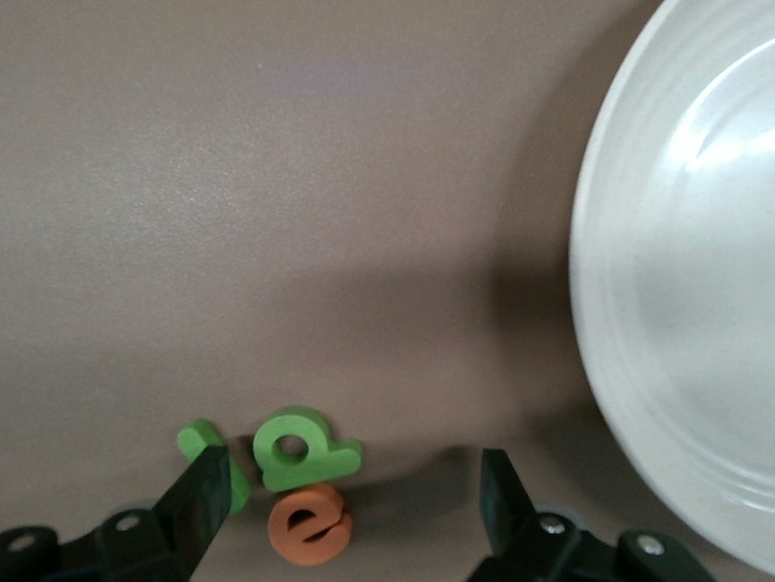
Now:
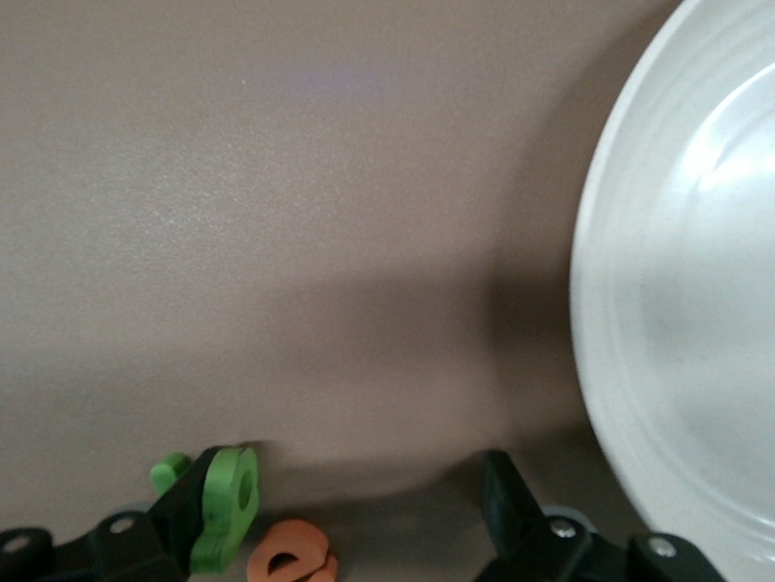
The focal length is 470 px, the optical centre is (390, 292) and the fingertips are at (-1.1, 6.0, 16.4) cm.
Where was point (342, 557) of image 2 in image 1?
[355, 515]
